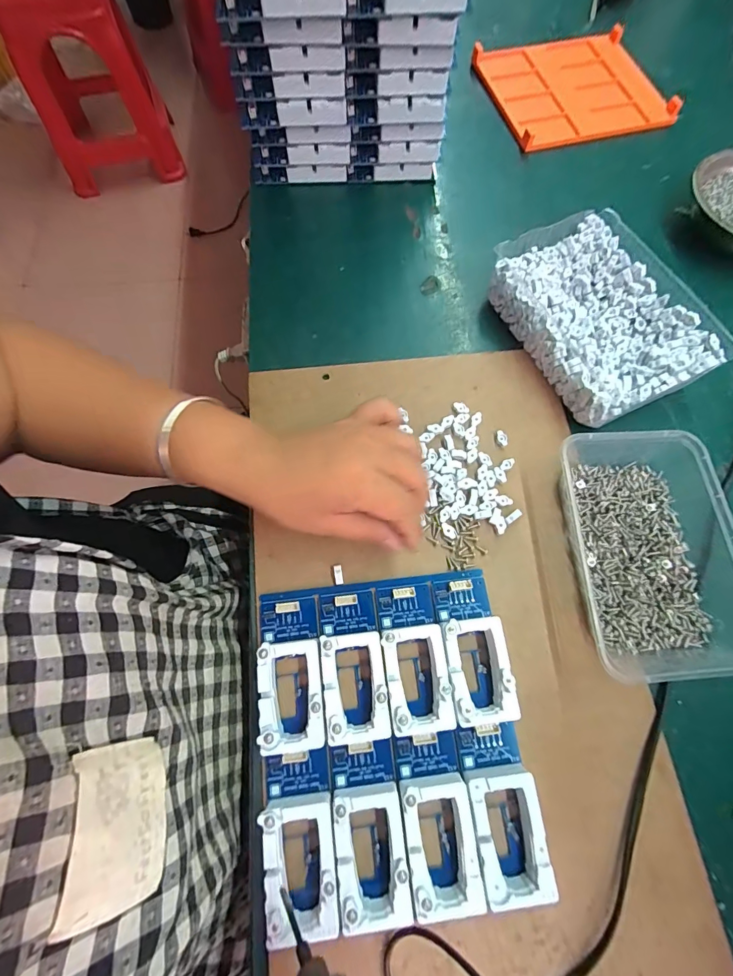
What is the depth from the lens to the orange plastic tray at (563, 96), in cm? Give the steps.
Edge pixels: (507, 128), (678, 96)
Physical size across the view: about 20.6 cm
Size in the image = sqrt((678 - 507)^2 + (128 - 96)^2) = 174 px
Focal length: about 400 px
Depth = focal length * physical size / size in the image = 400 * 20.6 / 174 = 47.4 cm
